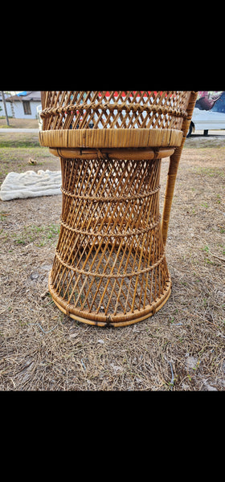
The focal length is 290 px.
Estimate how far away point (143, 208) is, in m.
1.080
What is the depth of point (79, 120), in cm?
91.0
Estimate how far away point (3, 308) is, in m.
1.202
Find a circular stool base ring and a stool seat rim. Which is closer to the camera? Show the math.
Circular stool base ring: pixel (109, 318), depth ≈ 108.9 cm
Stool seat rim: pixel (112, 138), depth ≈ 85.1 cm
Compare the depths: 85.1 < 108.9
Closer: stool seat rim
